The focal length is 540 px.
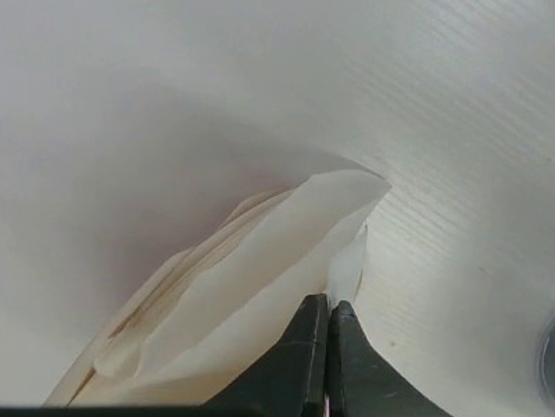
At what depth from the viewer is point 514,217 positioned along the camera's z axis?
264 millimetres

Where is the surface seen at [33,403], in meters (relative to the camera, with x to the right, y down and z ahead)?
(-0.132, 0.106, 0.297)

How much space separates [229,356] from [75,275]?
136 millimetres

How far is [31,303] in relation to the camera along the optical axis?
28.6 cm

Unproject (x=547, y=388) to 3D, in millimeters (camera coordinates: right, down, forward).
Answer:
(148, 98, 279)

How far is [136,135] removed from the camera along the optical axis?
26.8cm

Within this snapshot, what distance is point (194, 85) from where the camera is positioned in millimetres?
262

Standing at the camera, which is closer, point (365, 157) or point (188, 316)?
point (188, 316)

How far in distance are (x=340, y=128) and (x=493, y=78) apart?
7.6 cm

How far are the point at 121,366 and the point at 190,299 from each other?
0.102ft

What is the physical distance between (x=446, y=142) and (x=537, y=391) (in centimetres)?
14.7

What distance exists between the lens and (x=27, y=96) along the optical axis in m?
0.267

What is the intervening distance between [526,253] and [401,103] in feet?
0.328

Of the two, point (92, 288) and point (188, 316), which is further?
point (92, 288)

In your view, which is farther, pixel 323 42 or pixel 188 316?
pixel 323 42

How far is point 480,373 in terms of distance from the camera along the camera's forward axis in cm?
28.0

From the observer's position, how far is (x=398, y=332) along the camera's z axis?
0.913ft

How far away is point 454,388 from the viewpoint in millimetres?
282

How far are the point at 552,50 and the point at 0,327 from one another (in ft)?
1.011

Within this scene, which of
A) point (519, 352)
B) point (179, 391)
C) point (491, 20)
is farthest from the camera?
point (519, 352)

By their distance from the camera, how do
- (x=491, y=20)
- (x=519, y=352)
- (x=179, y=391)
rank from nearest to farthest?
(x=179, y=391) < (x=491, y=20) < (x=519, y=352)

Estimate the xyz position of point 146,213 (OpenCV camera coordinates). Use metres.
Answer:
(-0.064, 0.003, 0.274)

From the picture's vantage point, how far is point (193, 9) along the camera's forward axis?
0.840ft
